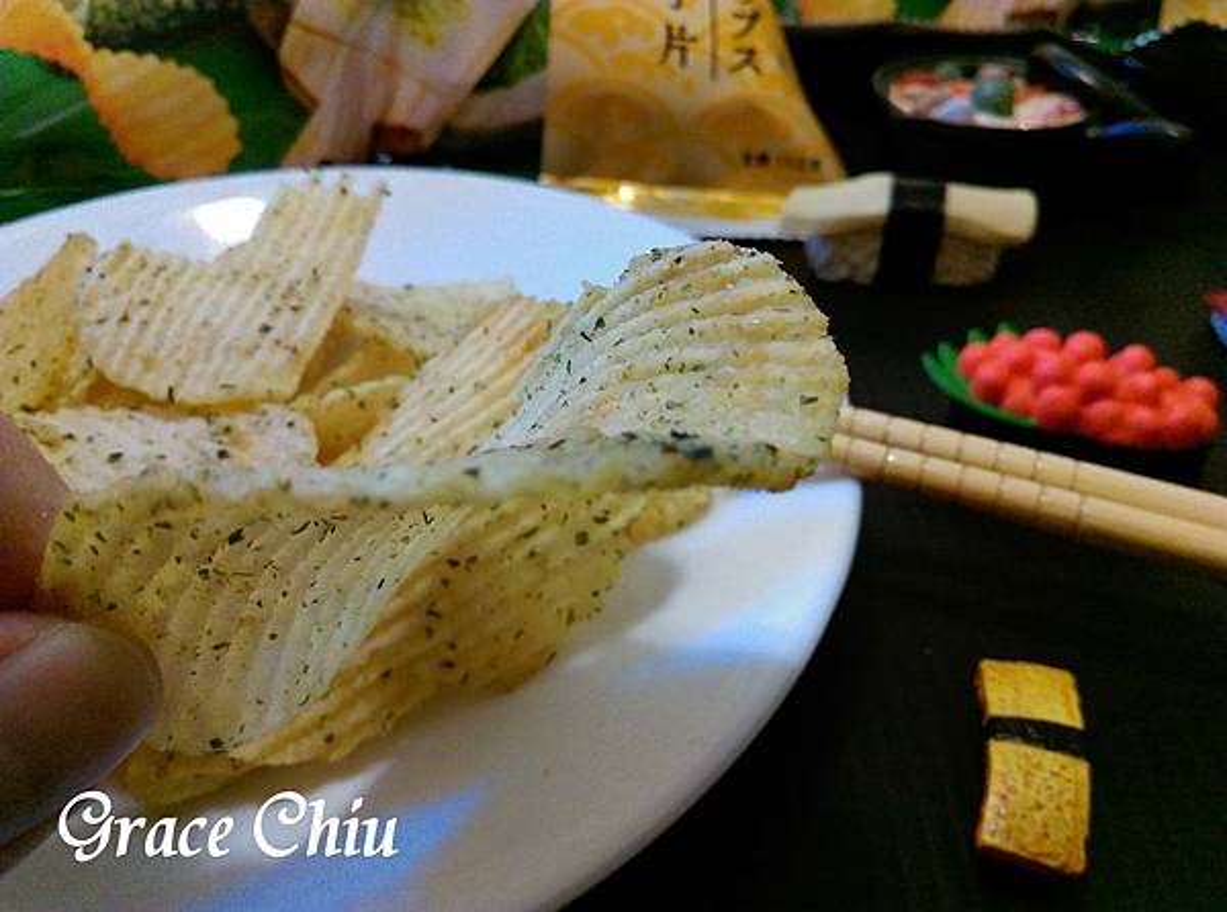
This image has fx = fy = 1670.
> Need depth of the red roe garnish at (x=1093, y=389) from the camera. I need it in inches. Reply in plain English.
In camera coordinates, the red roe garnish at (x=1093, y=389) has a depth of 9.6 inches.
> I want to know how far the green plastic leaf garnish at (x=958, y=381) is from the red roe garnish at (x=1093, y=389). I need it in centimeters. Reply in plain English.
Taking depth into account, the green plastic leaf garnish at (x=958, y=381) and the red roe garnish at (x=1093, y=389) are 2.3 centimeters apart.
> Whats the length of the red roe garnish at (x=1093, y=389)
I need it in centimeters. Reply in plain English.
Judging from the image, the red roe garnish at (x=1093, y=389) is about 4.0 centimeters long.
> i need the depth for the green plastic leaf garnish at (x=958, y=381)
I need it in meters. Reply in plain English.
The range from the camera to the green plastic leaf garnish at (x=958, y=381) is 0.260 meters.
